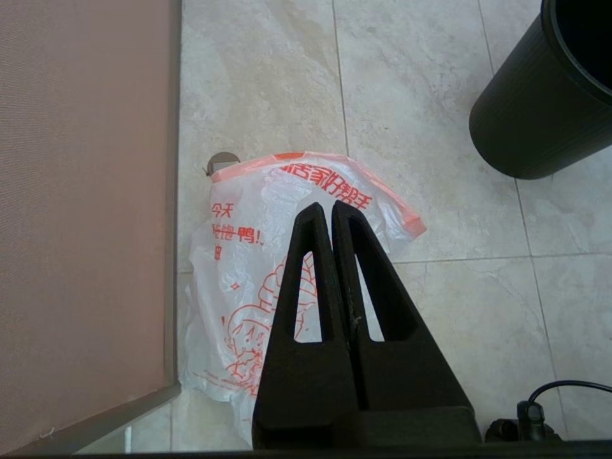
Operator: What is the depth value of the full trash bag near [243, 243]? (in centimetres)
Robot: It's roughly 48.5 centimetres from the lens.
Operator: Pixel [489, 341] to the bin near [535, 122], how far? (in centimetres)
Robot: The distance is about 35.0 centimetres.
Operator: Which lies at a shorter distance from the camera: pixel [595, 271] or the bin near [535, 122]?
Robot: The bin near [535, 122] is closest.
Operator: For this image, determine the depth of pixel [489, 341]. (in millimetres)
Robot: It's roughly 686 millimetres from the lens.
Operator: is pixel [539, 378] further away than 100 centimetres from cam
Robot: no
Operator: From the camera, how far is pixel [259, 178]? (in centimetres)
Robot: 50.4 centimetres from the camera.
